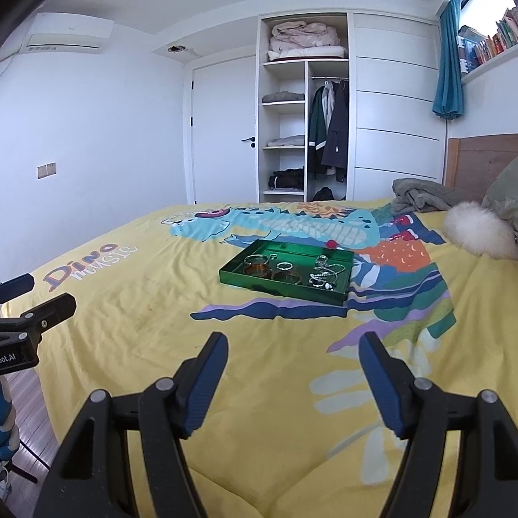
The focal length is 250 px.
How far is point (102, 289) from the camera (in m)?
0.515
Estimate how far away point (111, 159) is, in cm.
152.2
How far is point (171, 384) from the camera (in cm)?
7.0
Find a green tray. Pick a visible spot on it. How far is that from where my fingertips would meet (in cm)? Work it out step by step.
Where the fingertips would meet: pixel (296, 336), depth ~ 12.9 cm
Green tray: pixel (302, 255), depth ~ 71.8 cm
Ahead = object depth - fingertip depth = 71.8 - 12.9 = 58.9 cm
Right of the fingertips ~ 2.3 cm
Down from the fingertips ~ -7.7 cm
Total distance = sqrt(ahead**2 + right**2 + down**2) = sqrt(58.9**2 + 2.3**2 + (-7.7)**2) = 59.4 cm
